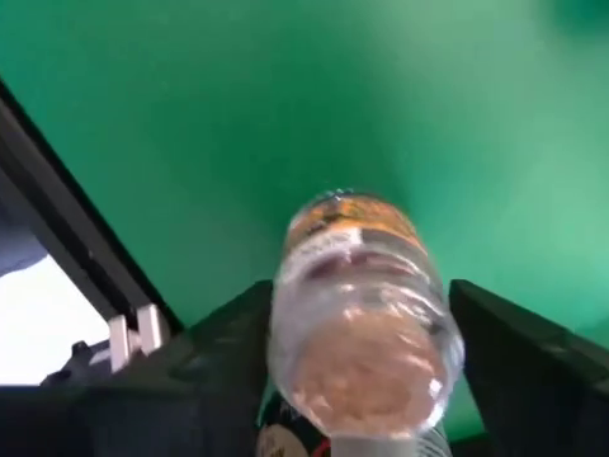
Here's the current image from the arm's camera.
How far away from the viewer does the point at <527, 306> sit?
13.2 cm
If I'm looking through this camera, how far away is the point at <329, 425>?
8.3 cm
Give me the depth of the point at <256, 267>.
13.4 cm
how far away is the point at <288, 78> from the camera in this shot
10.7 cm
